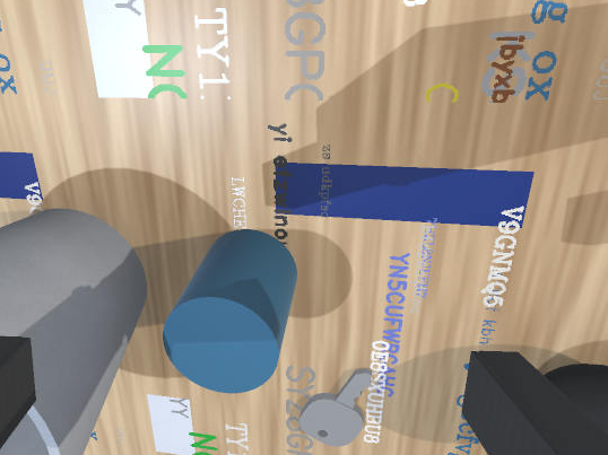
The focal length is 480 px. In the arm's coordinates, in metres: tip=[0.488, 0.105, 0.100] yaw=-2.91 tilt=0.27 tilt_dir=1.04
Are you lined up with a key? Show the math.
Key: at (336, 412)
Where the gripper would land: (300, 207)
Error right in the picture ≈ 0.020 m
Error up in the picture ≈ -0.085 m
Picture right, in the arm's axes = (cos(yaw), sin(yaw)) = (cos(-2.91), sin(-2.91)) = (-0.973, -0.230)
Picture up, in the arm's axes = (-sin(yaw), cos(yaw)) = (0.230, -0.973)
Move = error right * picture right + error up * picture up = 0.020 * (-0.973, -0.230) + (-0.085) * (0.230, -0.973) = (-0.039, 0.078) m
Goal = tip + move = (0.488, 0.105) + (-0.039, 0.078) = (0.449, 0.183) m
Distance to move = sqrt((-0.039)^2 + 0.078^2) = 0.087 m
Lined up (within 0.02 m)? 0.087 >= 0.02, so no
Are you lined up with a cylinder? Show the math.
Cylinder: at (233, 313)
Where the gripper would land: (300, 207)
Error right in the picture ≈ -0.012 m
Error up in the picture ≈ -0.015 m
Picture right, in the arm's axes = (cos(yaw), sin(yaw)) = (cos(-2.91), sin(-2.91)) = (-0.973, -0.230)
Picture up, in the arm's axes = (-sin(yaw), cos(yaw)) = (0.230, -0.973)
Move = error right * picture right + error up * picture up = -0.012 * (-0.973, -0.230) + (-0.015) * (0.230, -0.973) = (0.008, 0.017) m
Goal = tip + move = (0.488, 0.105) + (0.008, 0.017) = (0.496, 0.122) m
Distance to move = sqrt(0.008^2 + 0.017^2) = 0.019 m
Lined up (within 0.02 m)? 0.019 < 0.02, so yes
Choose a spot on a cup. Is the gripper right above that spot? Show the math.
Cup: at (44, 299)
Where the gripper would land: (300, 207)
Error right in the picture ≈ -0.061 m
Error up in the picture ≈ -0.011 m
Picture right, in the arm's axes = (cos(yaw), sin(yaw)) = (cos(-2.91), sin(-2.91)) = (-0.973, -0.230)
Picture up, in the arm's axes = (-sin(yaw), cos(yaw)) = (0.230, -0.973)
Move = error right * picture right + error up * picture up = -0.061 * (-0.973, -0.230) + (-0.011) * (0.230, -0.973) = (0.057, 0.025) m
Goal = tip + move = (0.488, 0.105) + (0.057, 0.025) = (0.545, 0.130) m
Distance to move = sqrt(0.057^2 + 0.025^2) = 0.062 m
Lined up (within 0.02 m)? 0.062 >= 0.02, so no
